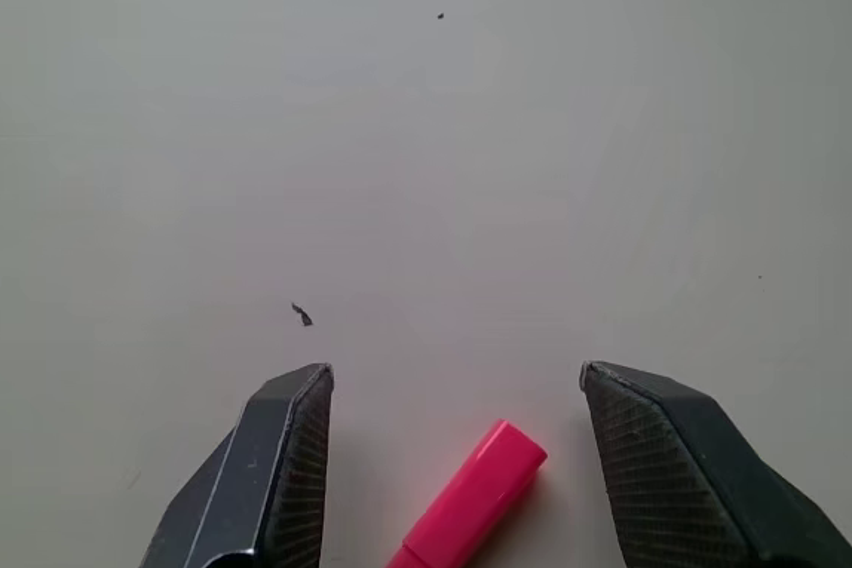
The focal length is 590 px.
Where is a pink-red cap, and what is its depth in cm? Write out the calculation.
Position in the image: (466, 510)
Opposite edges: (438, 495), (487, 536)
Size in the image = √((487 − 438)² + (536 − 495)²) = 64 px
True size ≈ 1.1 cm
Depth = focal length × true size ÷ size in the image = 590 × 1.1 ÷ 64 = 10.1 cm
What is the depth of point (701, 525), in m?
0.064
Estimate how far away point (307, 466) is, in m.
0.076
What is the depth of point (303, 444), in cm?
7.5
